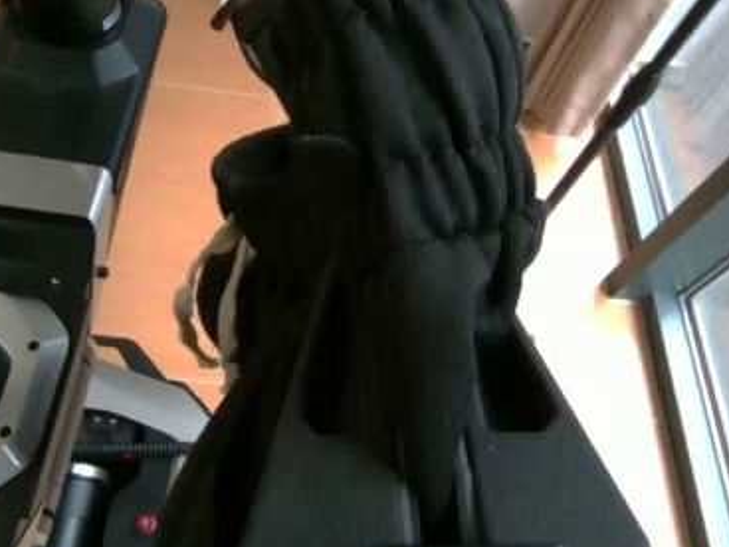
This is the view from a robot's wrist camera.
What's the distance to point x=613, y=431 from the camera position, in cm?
Roughly 140.9 cm

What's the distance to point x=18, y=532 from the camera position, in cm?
Roughly 41.0 cm

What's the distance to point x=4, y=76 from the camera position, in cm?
Roughly 53.2 cm

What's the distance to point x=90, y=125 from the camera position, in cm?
Roughly 52.6 cm

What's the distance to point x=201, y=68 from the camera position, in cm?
Roughly 172.0 cm

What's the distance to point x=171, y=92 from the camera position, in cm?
Roughly 166.4 cm

